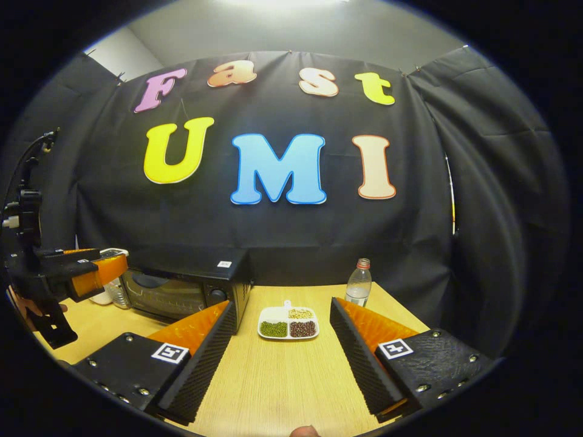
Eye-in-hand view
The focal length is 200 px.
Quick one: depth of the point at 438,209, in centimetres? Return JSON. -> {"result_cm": 68.3}
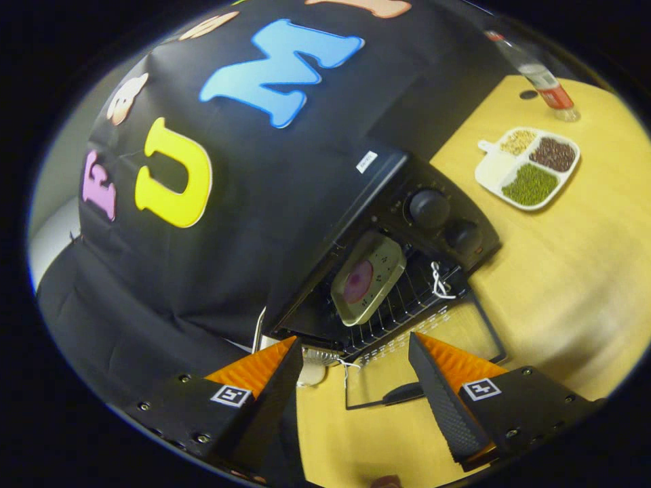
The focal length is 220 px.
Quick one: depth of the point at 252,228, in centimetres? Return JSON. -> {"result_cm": 53.9}
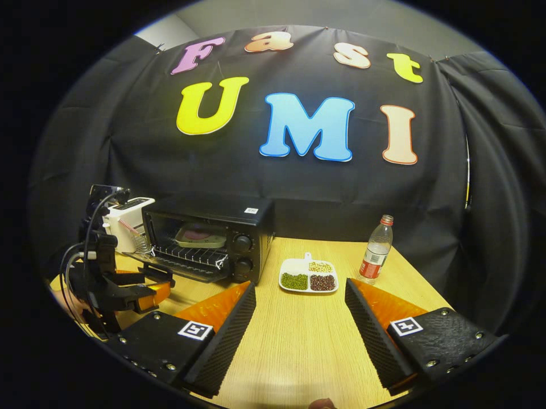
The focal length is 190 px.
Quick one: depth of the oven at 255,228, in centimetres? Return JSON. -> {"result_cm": 36.7}
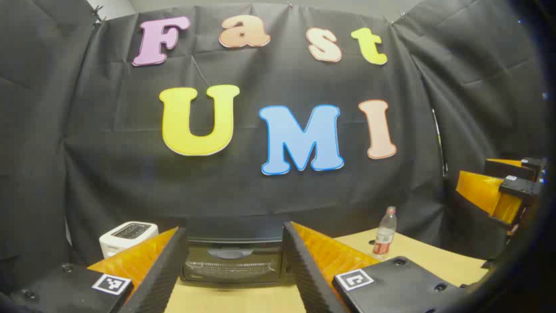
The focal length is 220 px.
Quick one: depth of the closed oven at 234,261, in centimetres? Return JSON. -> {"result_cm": 51.6}
